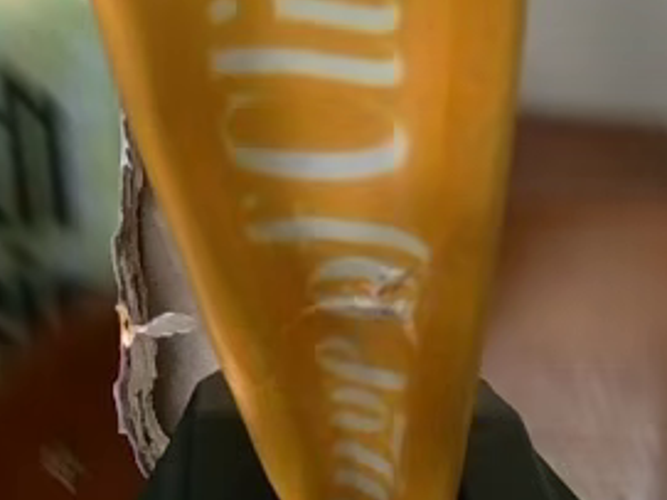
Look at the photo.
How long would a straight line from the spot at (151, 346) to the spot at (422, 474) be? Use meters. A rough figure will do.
About 0.04 m apart.
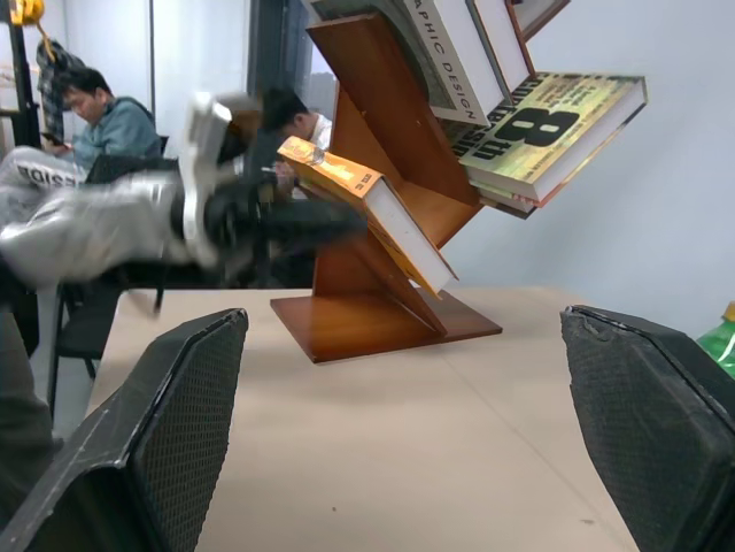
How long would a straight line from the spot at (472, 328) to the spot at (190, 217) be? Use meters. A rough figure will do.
About 0.43 m apart.
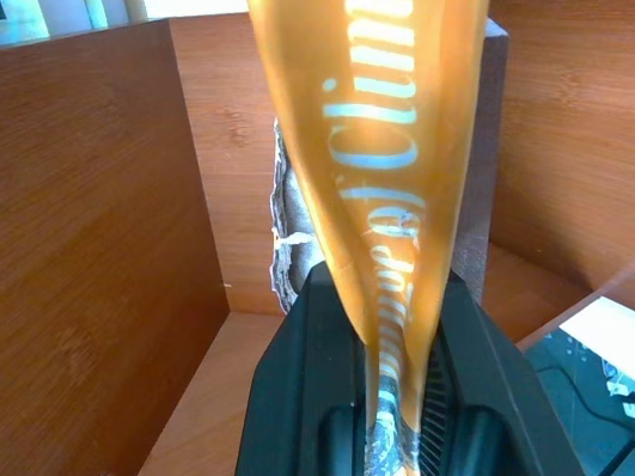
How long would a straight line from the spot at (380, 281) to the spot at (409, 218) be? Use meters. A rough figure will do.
About 0.01 m apart.
